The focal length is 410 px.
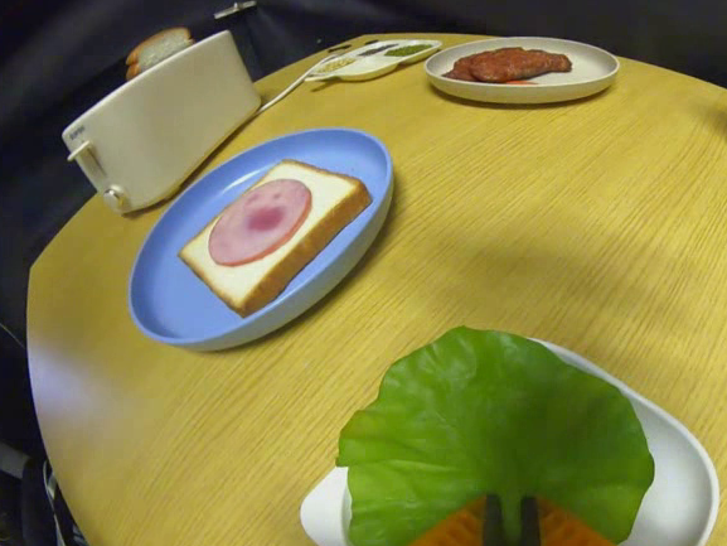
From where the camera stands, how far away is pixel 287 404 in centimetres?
20.6

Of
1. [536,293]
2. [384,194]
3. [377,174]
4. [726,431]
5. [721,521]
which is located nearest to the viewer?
[721,521]

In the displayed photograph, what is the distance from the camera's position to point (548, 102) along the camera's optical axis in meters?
0.336

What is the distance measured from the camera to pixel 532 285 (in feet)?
0.668

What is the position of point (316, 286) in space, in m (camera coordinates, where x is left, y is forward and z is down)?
(0.025, 0.217, 0.008)

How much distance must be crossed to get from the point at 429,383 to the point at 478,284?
0.252 feet

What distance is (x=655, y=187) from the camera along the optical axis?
22.6 cm

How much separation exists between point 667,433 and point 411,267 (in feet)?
0.550

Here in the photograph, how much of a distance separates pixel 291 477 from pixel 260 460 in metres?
0.022

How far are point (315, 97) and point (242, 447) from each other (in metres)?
0.458

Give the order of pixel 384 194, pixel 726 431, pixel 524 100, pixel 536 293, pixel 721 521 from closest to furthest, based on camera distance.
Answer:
pixel 721 521 < pixel 726 431 < pixel 536 293 < pixel 384 194 < pixel 524 100

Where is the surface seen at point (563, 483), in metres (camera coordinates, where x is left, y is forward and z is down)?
(-0.068, 0.119, 0.088)

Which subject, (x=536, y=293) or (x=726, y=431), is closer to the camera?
(x=726, y=431)

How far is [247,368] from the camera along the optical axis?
0.759ft

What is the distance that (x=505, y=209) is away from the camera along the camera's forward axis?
248 millimetres

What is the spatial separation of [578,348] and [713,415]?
7.6 centimetres

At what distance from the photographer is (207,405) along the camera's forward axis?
0.738ft

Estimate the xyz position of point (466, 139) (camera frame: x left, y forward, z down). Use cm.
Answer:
(-7.5, 31.9, -12.8)

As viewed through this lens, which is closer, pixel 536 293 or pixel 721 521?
pixel 721 521

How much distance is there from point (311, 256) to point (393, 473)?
0.493 feet

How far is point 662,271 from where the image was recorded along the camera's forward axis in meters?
0.181

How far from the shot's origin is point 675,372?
0.466ft

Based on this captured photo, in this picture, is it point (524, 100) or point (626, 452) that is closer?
point (626, 452)
